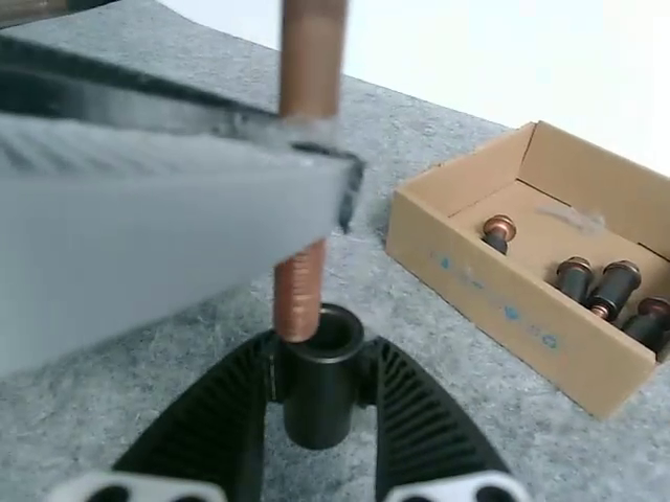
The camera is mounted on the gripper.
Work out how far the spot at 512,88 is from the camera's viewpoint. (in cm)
42.6 centimeters from the camera.
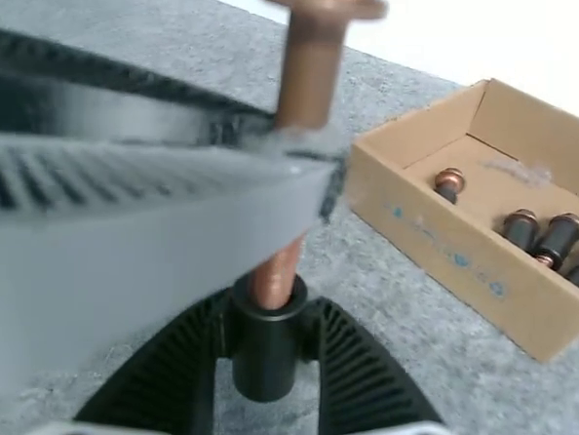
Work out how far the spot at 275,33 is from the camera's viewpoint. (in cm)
49.3 centimeters from the camera.
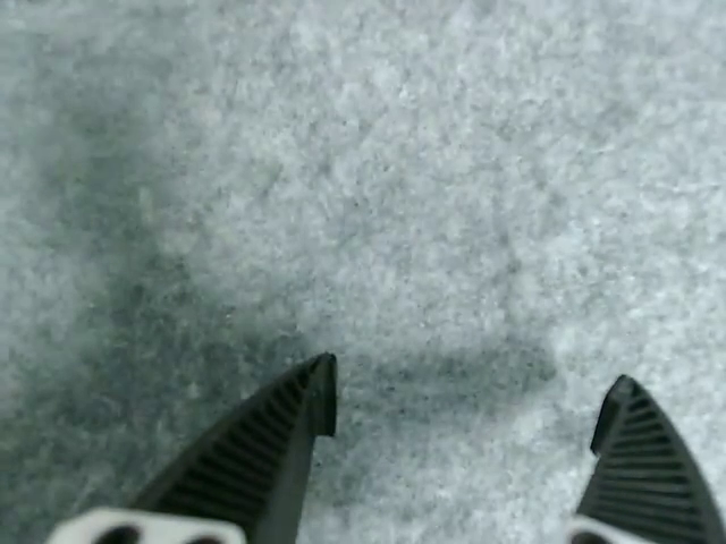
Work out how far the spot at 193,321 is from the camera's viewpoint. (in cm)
13.3 centimeters from the camera.
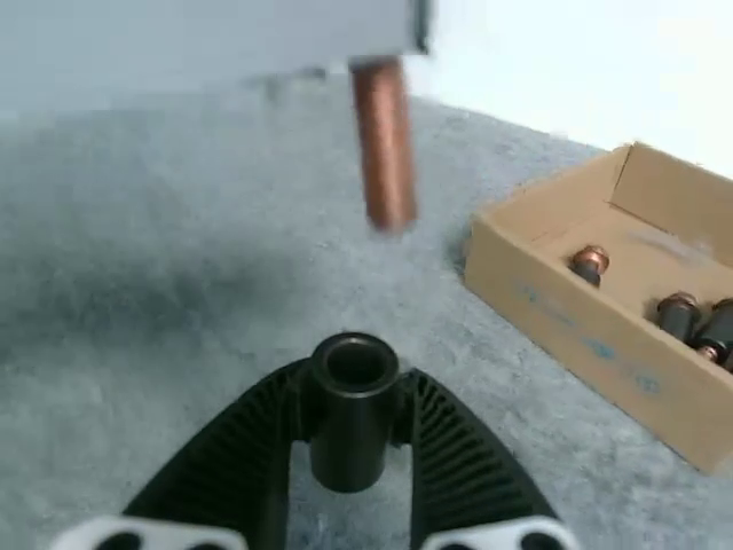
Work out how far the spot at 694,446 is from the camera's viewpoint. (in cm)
21.1 centimeters from the camera.
